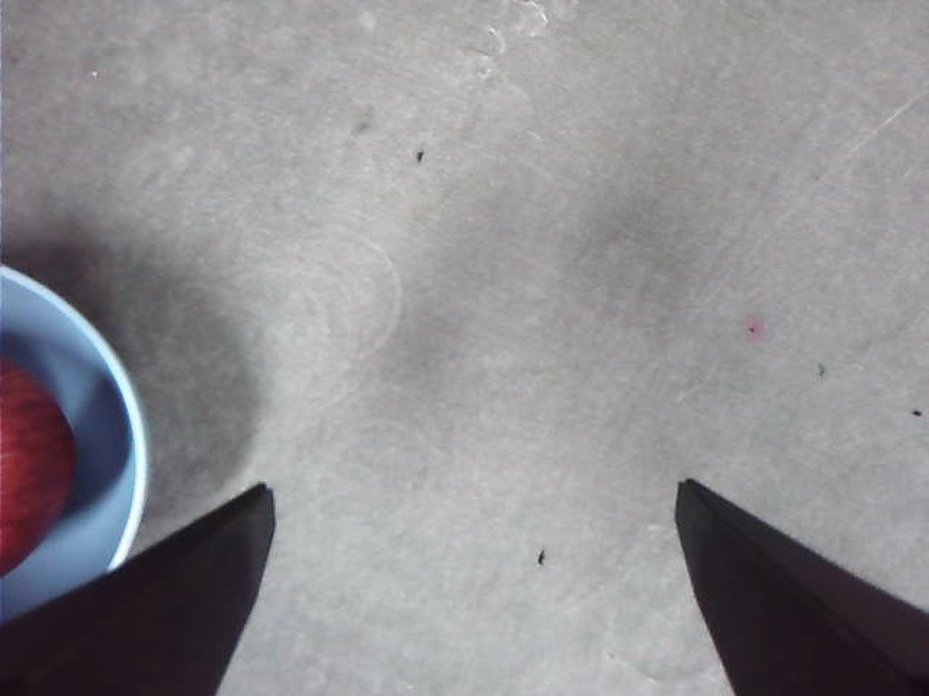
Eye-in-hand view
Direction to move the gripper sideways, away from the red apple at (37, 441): right.
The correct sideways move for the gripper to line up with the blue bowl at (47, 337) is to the left.
